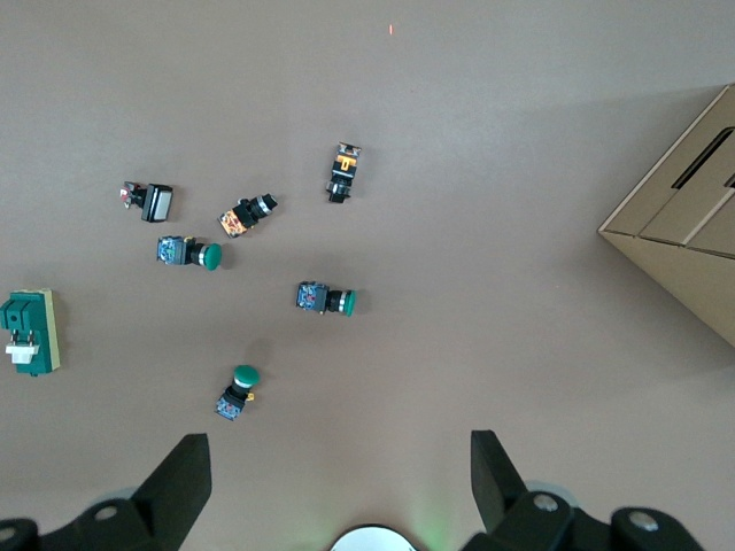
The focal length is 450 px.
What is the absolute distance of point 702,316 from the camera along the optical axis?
0.612 metres

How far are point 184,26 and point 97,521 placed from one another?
628 millimetres

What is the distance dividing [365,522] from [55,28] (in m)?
0.839

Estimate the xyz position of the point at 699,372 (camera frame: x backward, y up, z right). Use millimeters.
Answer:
(-656, -142, 492)

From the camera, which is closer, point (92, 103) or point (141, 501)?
point (141, 501)

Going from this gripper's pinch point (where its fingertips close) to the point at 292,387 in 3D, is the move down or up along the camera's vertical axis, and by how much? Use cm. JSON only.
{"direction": "down", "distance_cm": 10.6}

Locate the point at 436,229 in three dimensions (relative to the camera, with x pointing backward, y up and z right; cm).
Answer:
(-61.7, 6.7, 9.2)

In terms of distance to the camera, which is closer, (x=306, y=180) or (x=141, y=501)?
(x=141, y=501)

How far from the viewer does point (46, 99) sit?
58.9cm

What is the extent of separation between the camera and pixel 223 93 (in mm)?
584

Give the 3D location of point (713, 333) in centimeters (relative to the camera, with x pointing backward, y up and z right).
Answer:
(-64.3, -8.2, 50.2)

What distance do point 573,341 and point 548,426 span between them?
0.459 ft

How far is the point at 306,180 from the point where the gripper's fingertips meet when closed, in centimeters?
48.7

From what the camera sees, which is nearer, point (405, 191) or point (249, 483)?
point (405, 191)

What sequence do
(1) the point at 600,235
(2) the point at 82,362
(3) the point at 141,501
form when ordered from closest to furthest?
(3) the point at 141,501
(1) the point at 600,235
(2) the point at 82,362

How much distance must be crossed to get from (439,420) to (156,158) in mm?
555

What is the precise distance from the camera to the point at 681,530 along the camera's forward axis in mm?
93

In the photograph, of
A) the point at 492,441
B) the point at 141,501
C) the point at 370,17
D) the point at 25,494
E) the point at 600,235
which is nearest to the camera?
the point at 141,501

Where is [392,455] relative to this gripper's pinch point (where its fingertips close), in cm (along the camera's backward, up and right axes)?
(-52.8, -21.8, 4.5)

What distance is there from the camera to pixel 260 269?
2.074 ft

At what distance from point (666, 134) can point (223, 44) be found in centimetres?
59.5

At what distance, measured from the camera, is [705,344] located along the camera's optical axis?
647 millimetres

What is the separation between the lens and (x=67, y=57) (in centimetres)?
57.8

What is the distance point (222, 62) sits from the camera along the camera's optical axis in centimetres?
57.6

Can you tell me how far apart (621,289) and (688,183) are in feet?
0.589

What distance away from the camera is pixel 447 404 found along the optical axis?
67.2 centimetres

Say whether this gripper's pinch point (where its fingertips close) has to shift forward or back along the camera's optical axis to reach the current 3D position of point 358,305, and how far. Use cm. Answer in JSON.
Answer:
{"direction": "forward", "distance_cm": 47.8}
